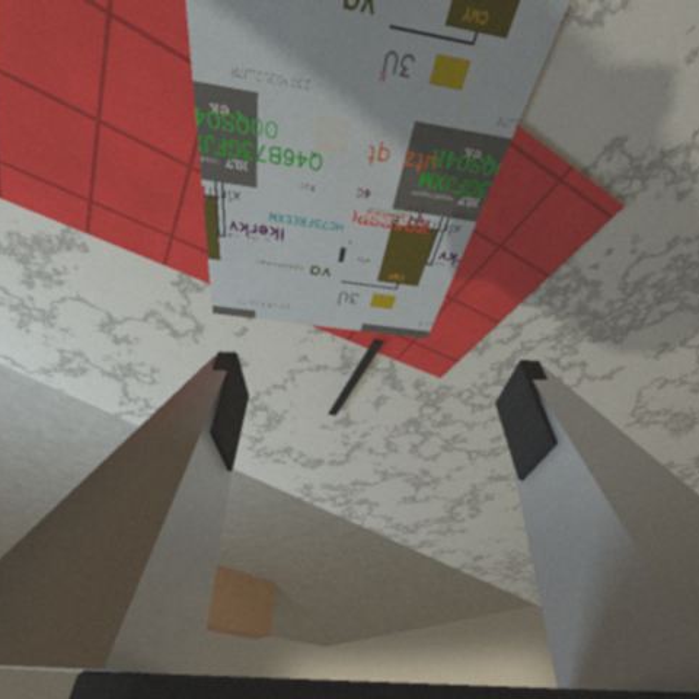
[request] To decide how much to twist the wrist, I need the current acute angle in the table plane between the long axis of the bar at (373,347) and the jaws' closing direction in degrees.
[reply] 69
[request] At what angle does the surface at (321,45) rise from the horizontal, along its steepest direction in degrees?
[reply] 0
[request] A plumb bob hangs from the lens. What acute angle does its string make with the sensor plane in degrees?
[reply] 47
